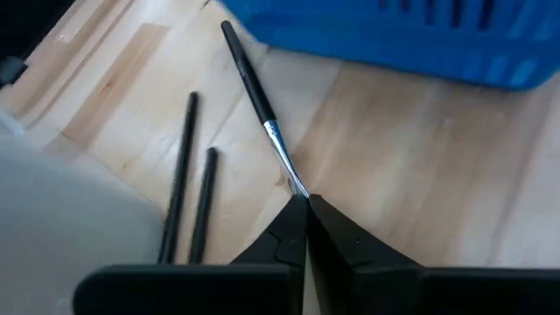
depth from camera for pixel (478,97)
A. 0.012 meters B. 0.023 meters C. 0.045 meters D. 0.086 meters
D

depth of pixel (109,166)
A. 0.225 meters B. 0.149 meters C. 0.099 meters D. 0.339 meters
B

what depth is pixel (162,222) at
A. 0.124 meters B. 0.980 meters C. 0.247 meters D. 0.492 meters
A

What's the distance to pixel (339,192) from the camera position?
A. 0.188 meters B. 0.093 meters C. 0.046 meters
B

